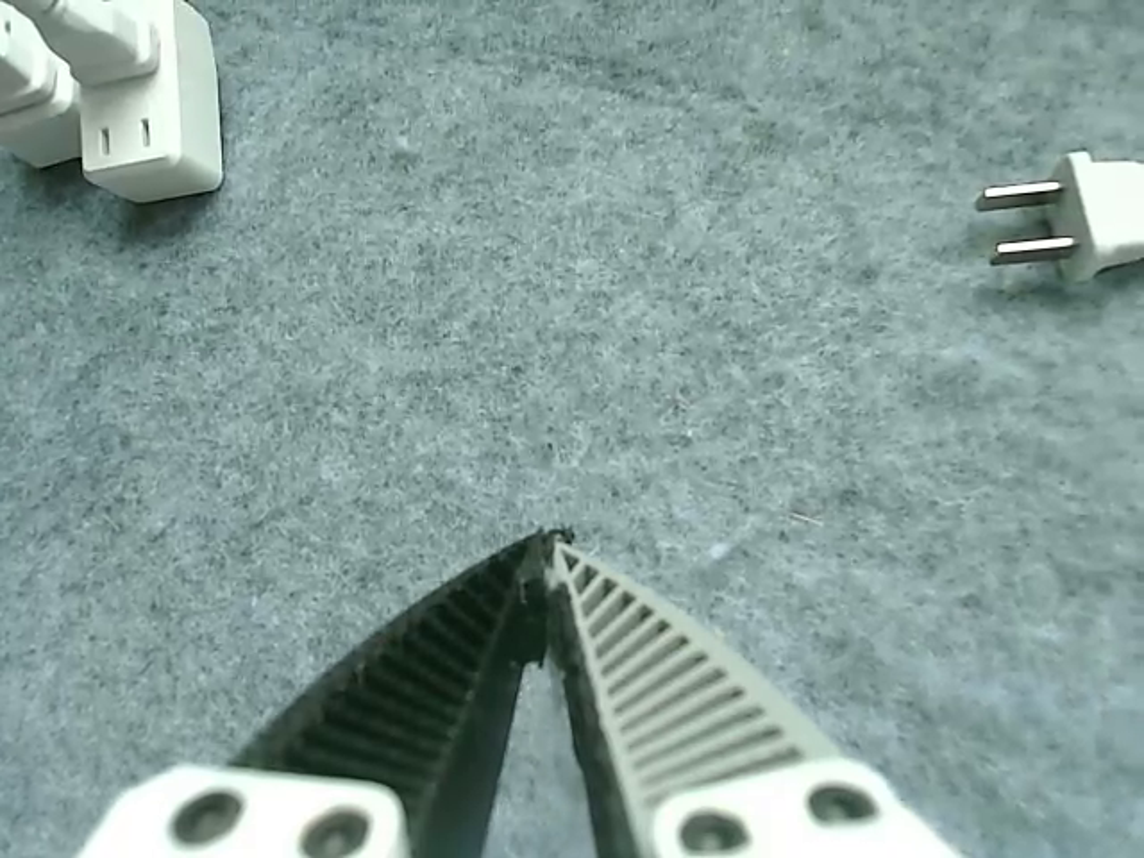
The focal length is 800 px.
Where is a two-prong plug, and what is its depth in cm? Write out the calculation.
Location: (1073, 213)
Opposite edges: (1059, 163), (1059, 272)
Size in pixels = 272 − 163 = 109 px
True size ≈ 2.1 cm
Distance from the camera = focal length × true size / size in pixels = 800 × 2.1 / 109 = 15.4 cm
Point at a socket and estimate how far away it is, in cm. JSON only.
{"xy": [152, 117], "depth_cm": 20.2}
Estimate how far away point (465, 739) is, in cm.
9.3
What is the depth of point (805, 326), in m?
0.173
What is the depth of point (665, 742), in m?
0.088
